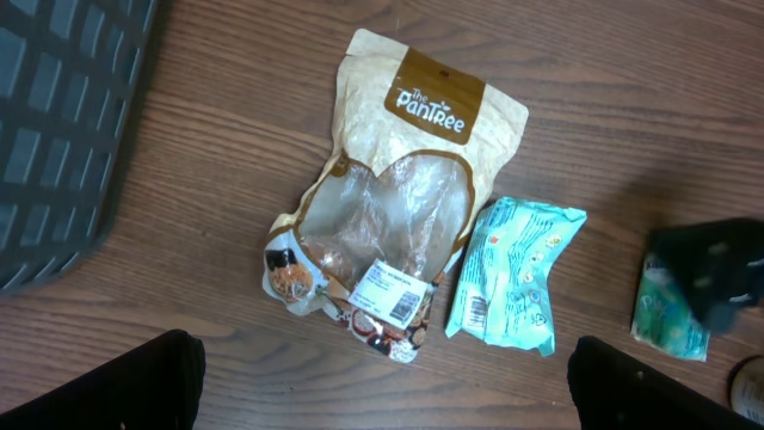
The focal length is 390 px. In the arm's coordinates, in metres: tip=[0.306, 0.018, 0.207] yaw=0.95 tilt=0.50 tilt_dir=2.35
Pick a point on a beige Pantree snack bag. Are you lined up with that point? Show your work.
Beige Pantree snack bag: at (362, 251)
Where the gripper would land: (357, 272)
Gap right in the image ≈ 0.004 m
Gap up in the image ≈ 0.015 m
Image right, in the arm's axes = (cos(yaw), sin(yaw)) = (cos(0.95), sin(0.95)) = (0.582, 0.813)
Image up, in the arm's axes = (-sin(yaw), cos(yaw)) = (-0.813, 0.582)
Move = gap right · image right + gap up · image up = 0.004 · (0.582, 0.813) + 0.015 · (-0.813, 0.582) = (-0.010, 0.012) m
New position = tip + move = (0.306, 0.018) + (-0.010, 0.012) = (0.296, 0.030) m
Distance to move = √((-0.010)² + 0.012²) = 0.016 m
Lined up (within 0.02 m)? 0.016 < 0.02, so yes
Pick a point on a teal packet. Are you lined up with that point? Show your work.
Teal packet: at (523, 233)
Where the gripper would land: (357, 272)
Gap right in the image ≈ 0.123 m
Gap up in the image ≈ 0.030 m
Image right, in the arm's axes = (cos(yaw), sin(yaw)) = (cos(0.95), sin(0.95)) = (0.582, 0.813)
Image up, in the arm's axes = (-sin(yaw), cos(yaw)) = (-0.813, 0.582)
Move = gap right · image right + gap up · image up = 0.123 · (0.582, 0.813) + 0.030 · (-0.813, 0.582) = (0.047, 0.117) m
New position = tip + move = (0.306, 0.018) + (0.047, 0.117) = (0.353, 0.135) m
Distance to move = √(0.047² + 0.117²) = 0.126 m
Lined up (within 0.02 m)? 0.126 ≥ 0.02, so no
